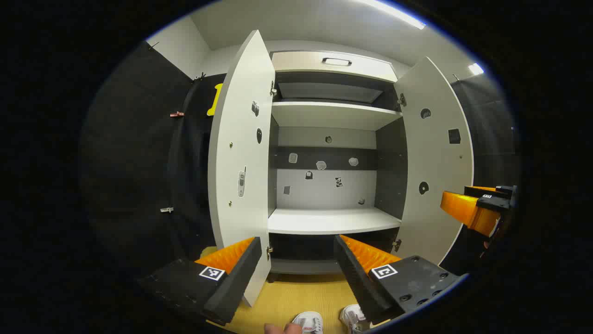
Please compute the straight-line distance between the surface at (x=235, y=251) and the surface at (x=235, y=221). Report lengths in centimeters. 12 cm
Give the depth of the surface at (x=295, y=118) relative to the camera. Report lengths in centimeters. 58 cm
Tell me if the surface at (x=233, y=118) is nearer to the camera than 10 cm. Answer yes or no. No
